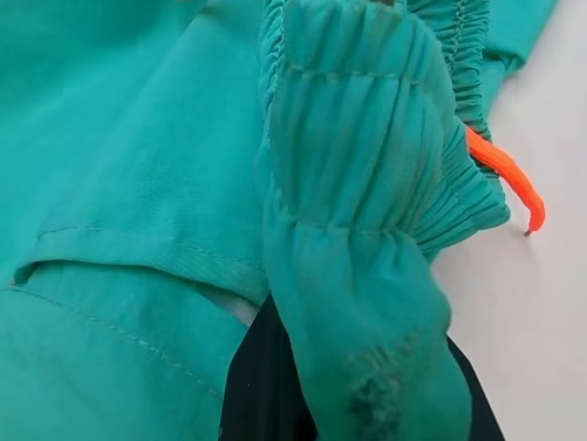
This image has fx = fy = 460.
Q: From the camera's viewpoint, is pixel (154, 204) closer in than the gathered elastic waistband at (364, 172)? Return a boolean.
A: false
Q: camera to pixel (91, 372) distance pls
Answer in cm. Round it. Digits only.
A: 9
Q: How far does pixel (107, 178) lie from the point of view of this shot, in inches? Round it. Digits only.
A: 4
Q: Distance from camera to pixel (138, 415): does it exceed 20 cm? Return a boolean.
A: false
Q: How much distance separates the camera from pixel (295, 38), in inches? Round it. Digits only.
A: 2
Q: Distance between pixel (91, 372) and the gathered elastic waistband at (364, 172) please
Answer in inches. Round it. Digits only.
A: 3
